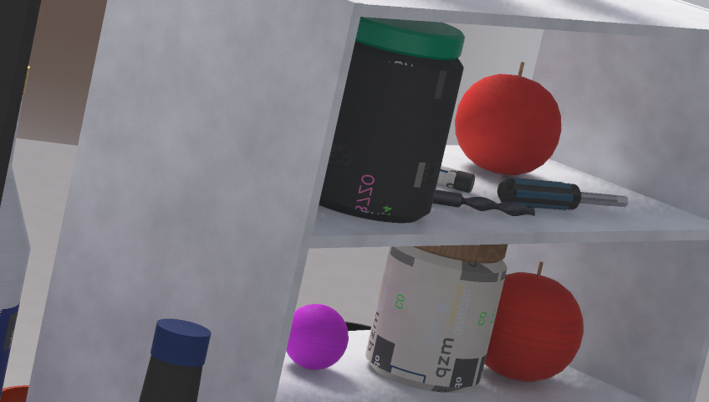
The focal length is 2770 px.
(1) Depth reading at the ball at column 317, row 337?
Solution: Around 1.78 m
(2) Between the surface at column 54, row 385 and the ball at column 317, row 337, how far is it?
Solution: Around 0.18 m
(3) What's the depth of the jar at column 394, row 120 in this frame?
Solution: Around 1.62 m
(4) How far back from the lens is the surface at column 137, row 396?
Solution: Around 1.65 m
